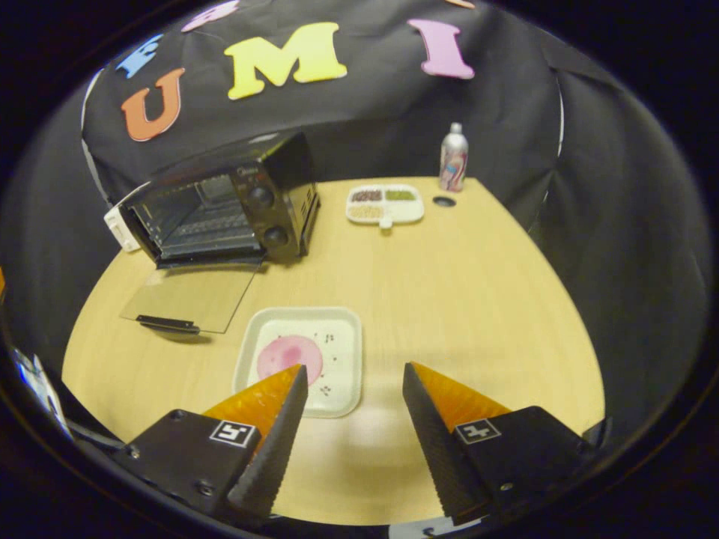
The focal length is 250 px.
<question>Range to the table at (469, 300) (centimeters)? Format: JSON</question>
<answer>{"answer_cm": 29.8}</answer>
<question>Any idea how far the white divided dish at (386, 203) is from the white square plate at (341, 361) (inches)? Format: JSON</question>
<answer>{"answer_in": 14.1}</answer>
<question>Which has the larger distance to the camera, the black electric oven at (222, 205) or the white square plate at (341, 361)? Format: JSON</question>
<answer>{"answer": "black electric oven"}</answer>
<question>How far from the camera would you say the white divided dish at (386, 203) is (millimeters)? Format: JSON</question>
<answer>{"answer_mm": 472}</answer>
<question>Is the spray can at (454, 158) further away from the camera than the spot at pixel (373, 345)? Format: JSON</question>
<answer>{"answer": true}</answer>
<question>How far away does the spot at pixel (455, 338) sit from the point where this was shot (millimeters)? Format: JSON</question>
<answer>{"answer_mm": 260}</answer>
